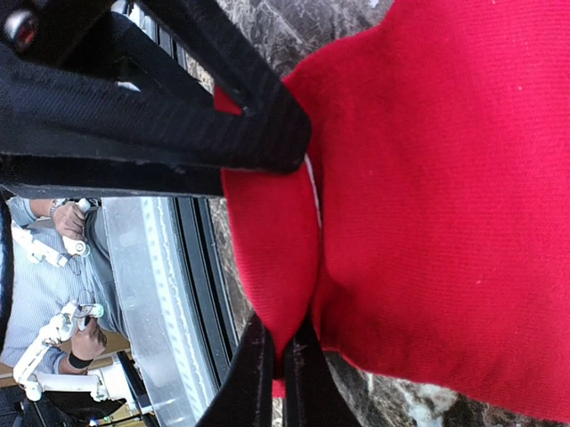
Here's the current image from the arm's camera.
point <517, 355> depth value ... 3.8 cm
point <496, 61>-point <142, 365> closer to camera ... Point <496, 61>
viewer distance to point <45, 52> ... 4.3 cm
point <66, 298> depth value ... 76.0 cm
